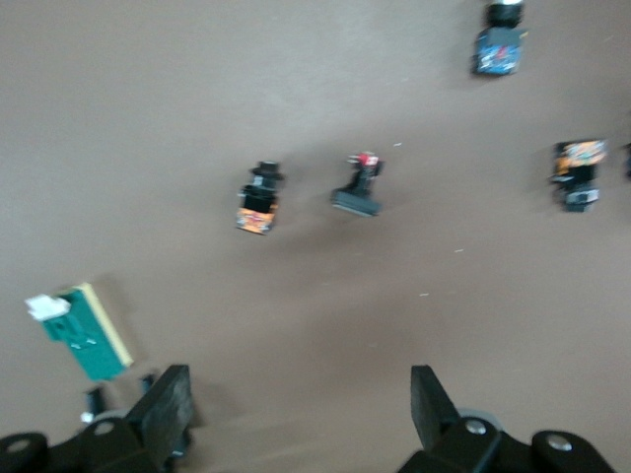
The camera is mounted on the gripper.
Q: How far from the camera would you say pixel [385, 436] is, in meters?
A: About 0.535 meters
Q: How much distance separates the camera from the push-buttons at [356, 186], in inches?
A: About 16.1 inches
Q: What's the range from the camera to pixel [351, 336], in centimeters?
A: About 48.6 centimeters
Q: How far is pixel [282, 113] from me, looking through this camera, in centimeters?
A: About 40.4 centimeters
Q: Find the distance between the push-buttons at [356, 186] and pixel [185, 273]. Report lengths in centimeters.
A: About 23.0 centimeters
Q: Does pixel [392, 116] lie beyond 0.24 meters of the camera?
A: Yes
